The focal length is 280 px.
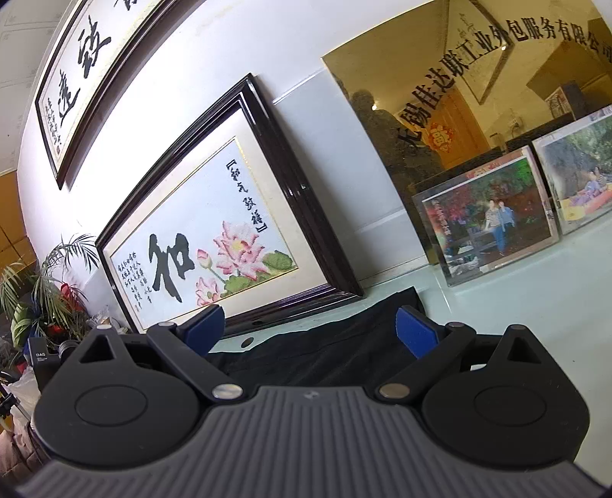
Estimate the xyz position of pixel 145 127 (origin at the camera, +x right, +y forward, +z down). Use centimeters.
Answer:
(-41.7, 60.9, -30.9)

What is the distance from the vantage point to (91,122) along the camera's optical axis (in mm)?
639

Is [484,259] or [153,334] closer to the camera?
[153,334]

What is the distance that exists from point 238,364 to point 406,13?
2.259ft

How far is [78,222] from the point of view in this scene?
0.888 metres

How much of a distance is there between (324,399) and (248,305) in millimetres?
586

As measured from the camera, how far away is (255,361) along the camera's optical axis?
0.486 metres

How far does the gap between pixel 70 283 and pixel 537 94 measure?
6.126ft

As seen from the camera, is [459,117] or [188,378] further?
[459,117]

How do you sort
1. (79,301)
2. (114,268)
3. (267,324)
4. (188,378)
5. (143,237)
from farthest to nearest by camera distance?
(79,301)
(114,268)
(143,237)
(267,324)
(188,378)

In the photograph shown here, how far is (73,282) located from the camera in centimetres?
111.2

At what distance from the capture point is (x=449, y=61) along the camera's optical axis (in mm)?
336

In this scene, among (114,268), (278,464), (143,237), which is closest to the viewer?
(278,464)

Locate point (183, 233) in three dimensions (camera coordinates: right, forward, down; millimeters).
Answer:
(-297, 654, -35)

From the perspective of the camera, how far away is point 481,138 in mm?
362

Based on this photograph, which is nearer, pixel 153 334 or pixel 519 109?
pixel 153 334

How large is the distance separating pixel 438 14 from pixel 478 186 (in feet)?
0.972

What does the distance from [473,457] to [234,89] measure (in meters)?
0.598

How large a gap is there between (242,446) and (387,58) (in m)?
0.493

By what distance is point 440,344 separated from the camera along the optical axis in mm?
77

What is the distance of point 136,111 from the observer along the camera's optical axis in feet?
1.971

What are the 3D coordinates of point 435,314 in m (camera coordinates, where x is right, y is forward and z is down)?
(0.176, 0.356, 0.090)

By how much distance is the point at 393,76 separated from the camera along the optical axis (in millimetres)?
380
